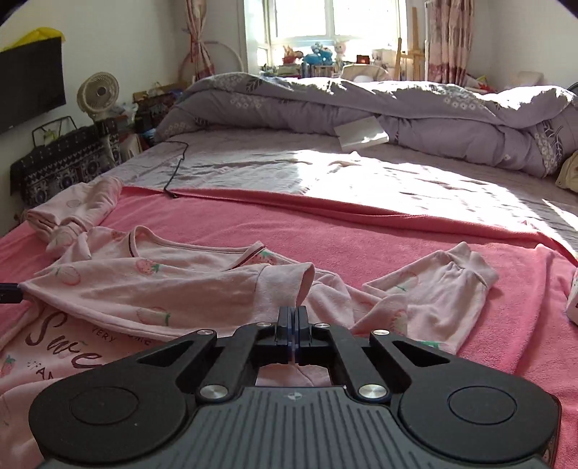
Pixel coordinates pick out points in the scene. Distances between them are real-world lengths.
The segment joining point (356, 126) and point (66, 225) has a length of 77.0 cm.
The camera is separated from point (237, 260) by 29.3 cm.
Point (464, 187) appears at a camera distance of 51.4 cm.
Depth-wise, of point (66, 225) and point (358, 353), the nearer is point (358, 353).
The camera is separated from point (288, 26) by 230.5 cm.
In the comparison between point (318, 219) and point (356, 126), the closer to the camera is point (318, 219).
